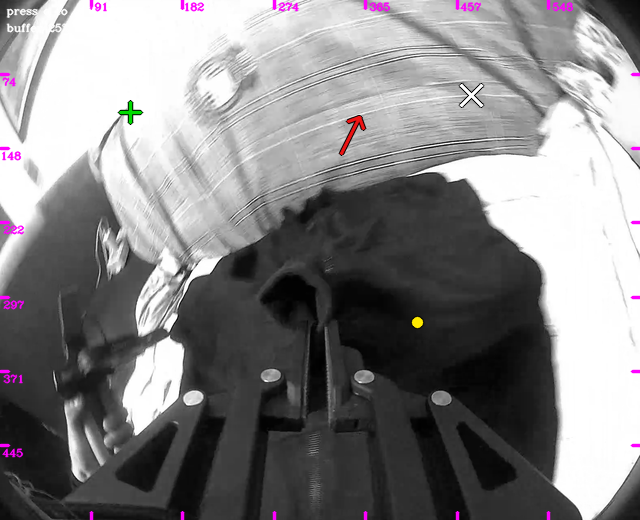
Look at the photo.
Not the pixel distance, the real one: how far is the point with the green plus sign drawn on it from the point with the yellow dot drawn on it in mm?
727 millimetres

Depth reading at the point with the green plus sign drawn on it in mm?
400 millimetres

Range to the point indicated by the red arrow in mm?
333 millimetres

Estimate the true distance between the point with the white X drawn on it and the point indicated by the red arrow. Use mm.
183 millimetres

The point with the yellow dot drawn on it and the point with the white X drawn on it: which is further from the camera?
the point with the white X drawn on it

